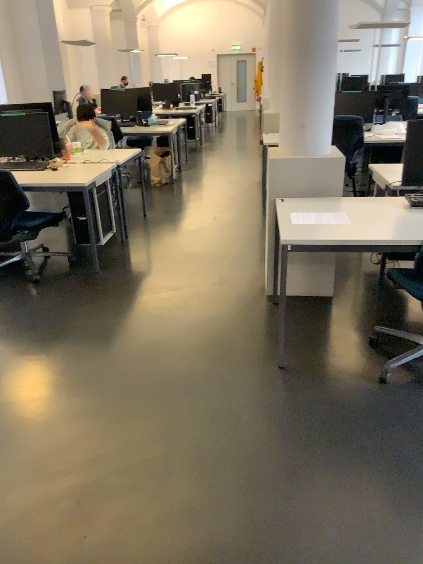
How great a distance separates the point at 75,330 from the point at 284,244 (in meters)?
1.48

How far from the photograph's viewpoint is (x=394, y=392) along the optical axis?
7.53 feet

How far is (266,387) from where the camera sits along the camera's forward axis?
2377 millimetres

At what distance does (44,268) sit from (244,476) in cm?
265

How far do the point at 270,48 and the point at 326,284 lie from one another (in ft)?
5.30

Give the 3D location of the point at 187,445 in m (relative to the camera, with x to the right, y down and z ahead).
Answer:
(-0.10, 0.73, 2.02)

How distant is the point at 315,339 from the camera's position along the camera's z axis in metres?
2.80

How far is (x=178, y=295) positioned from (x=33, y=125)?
206 cm

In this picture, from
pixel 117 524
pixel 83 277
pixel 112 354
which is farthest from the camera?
pixel 83 277

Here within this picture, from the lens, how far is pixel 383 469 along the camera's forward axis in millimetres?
1867

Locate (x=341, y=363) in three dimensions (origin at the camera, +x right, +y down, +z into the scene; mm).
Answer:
(711, 476, 2557)

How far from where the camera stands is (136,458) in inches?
77.2

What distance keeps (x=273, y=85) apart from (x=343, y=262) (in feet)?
4.94

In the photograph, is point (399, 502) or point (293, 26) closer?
point (399, 502)

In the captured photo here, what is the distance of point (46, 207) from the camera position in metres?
3.76

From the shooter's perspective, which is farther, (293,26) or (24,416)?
(293,26)

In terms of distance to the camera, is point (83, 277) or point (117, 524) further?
point (83, 277)

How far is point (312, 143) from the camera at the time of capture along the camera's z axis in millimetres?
3016

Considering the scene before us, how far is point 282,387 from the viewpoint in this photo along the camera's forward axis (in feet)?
7.79

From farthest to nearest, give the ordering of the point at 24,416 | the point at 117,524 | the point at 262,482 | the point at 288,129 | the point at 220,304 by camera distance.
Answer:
the point at 220,304
the point at 288,129
the point at 24,416
the point at 262,482
the point at 117,524

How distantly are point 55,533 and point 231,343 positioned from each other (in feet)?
4.61

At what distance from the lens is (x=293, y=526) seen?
5.40 feet

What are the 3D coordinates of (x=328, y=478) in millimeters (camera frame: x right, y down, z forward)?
(458, 788, 1833)
